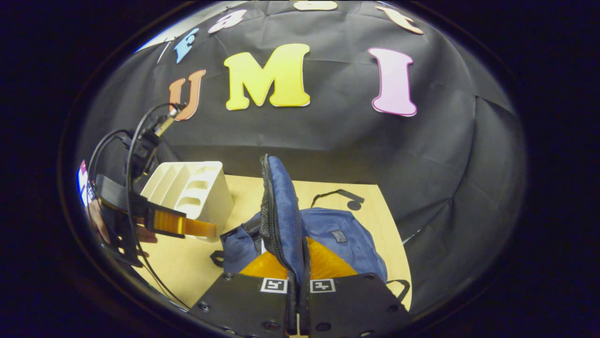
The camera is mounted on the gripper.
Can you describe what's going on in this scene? A gripper is holding up part of a blue fabric item, which looks like a bag, over a light wooden table. A cream-coloured container with compartments sits nearby, and another gripper-like device with cables is at the left. Behind the table hangs a dark cloth decorated with colourful letters.
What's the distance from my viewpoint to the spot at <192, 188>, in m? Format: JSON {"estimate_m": 0.406}
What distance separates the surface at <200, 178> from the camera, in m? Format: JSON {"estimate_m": 0.428}
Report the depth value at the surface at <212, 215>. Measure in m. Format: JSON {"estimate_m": 0.386}
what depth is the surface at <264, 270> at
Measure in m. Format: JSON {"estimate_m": 0.085}
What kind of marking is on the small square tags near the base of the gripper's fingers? Black-and-white square marker patterns
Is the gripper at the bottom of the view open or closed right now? The gripper looks closed, with its fingers pinched around part of a blue fabric item.
